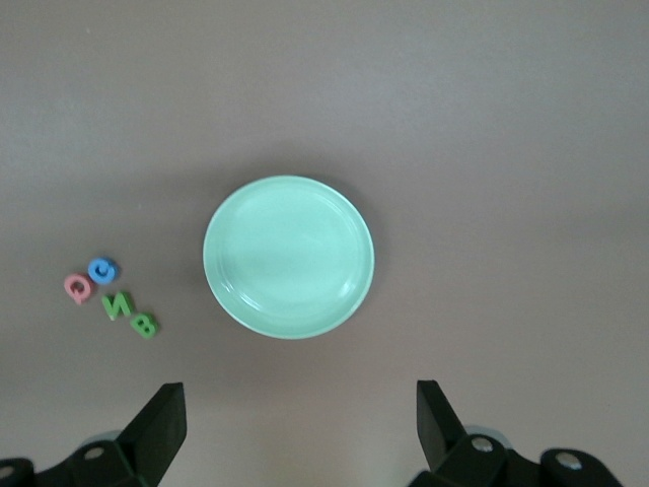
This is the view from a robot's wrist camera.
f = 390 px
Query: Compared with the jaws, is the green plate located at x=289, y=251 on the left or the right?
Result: left
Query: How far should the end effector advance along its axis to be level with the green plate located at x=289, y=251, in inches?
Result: 12.4 in
